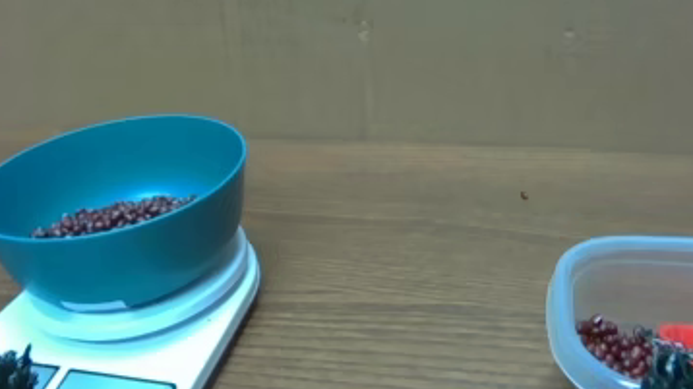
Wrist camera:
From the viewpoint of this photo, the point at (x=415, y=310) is 0.406m away.
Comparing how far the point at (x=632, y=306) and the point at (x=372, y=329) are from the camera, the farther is the point at (x=372, y=329).
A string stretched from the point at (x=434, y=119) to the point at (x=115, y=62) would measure 0.364m.
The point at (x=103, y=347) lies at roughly 0.359m from the camera.
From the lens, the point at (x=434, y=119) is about 0.624m away.
